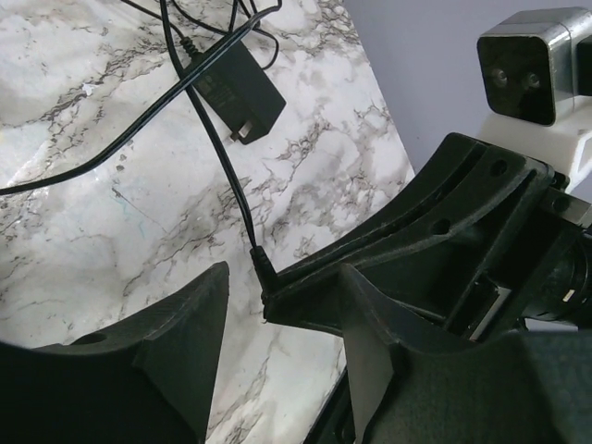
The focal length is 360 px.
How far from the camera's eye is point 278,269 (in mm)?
315

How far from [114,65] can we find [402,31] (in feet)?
1.251

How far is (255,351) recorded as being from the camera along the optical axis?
0.930ft

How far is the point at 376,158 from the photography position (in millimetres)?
468

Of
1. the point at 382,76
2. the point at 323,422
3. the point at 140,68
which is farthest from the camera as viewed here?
the point at 382,76

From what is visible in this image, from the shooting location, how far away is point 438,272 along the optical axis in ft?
0.547

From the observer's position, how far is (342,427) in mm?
337

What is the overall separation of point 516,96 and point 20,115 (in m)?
0.253

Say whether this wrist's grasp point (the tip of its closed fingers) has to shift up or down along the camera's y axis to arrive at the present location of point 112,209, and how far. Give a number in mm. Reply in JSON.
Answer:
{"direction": "up", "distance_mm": 29}

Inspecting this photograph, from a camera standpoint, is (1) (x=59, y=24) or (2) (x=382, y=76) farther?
(2) (x=382, y=76)

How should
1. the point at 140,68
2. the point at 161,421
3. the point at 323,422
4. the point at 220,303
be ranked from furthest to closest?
the point at 323,422, the point at 140,68, the point at 220,303, the point at 161,421

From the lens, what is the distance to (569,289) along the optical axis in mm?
175

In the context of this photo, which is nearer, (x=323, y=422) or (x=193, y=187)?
(x=193, y=187)

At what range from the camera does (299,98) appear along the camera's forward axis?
37.1cm

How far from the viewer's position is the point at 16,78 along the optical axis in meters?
0.194

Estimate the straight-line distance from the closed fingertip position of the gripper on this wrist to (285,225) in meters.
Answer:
0.181

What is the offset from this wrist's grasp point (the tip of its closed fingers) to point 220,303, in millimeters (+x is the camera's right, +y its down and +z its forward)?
(-21, 9, -20)

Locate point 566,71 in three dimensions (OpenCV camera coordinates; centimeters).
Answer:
(10.8, -6.2, 14.4)

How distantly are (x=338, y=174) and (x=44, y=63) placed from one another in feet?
0.900

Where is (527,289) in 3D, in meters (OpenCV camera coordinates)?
(0.096, 0.027, 0.151)

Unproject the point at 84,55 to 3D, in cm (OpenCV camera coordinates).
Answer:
(-13.3, -10.5, 22.2)

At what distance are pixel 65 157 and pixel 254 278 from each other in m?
0.155

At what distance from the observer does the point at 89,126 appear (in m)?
0.217

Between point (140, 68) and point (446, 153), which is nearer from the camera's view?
point (446, 153)

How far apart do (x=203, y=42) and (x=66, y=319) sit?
22.7 cm

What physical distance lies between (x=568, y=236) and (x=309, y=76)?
1.023ft

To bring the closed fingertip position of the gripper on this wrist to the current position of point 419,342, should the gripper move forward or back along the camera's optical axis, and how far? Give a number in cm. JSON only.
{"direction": "back", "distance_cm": 7.8}
